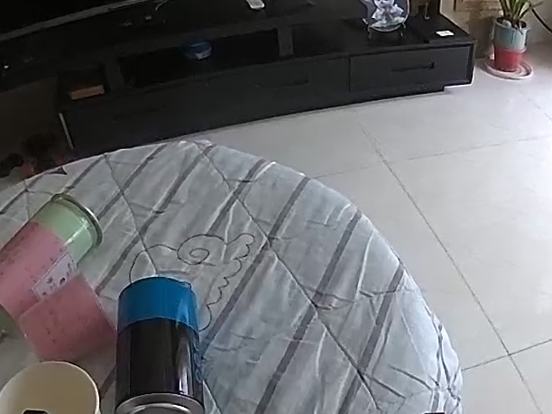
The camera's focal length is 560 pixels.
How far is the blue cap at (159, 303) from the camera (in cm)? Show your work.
True size ≈ 6.1 cm
Opposite edges: (118, 303), (196, 304)
Apparent size = √((196 - 118)² + (304 - 303)²) = 78 px
Distance = focal length × true size / apparent size = 560 × 6.1 / 78 = 43.8 cm
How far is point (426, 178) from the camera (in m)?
1.67
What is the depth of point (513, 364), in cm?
118.5
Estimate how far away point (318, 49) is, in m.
1.85
